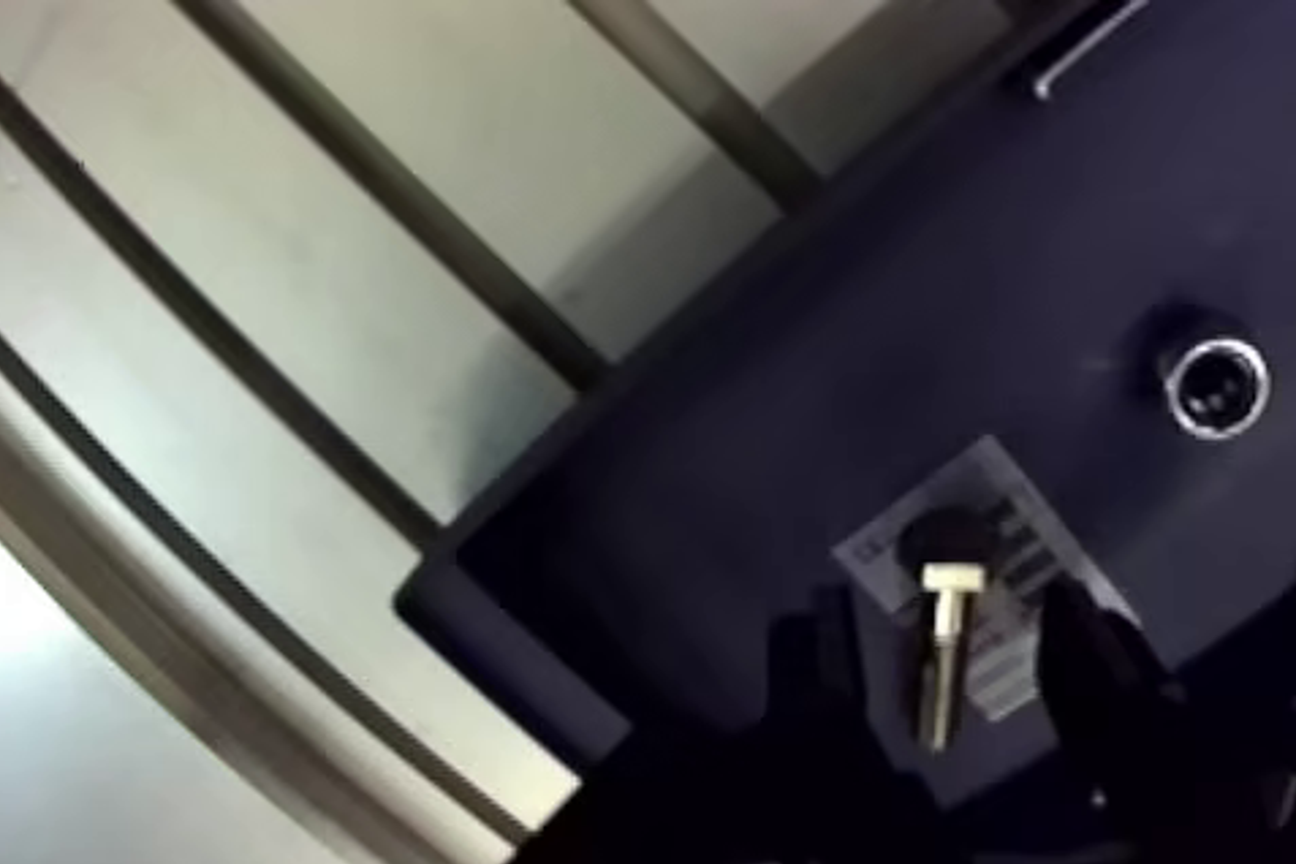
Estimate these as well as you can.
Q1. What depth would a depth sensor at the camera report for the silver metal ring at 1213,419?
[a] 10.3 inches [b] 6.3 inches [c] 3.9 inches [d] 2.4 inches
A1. b

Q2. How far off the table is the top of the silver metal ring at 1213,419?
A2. 0.7 inches

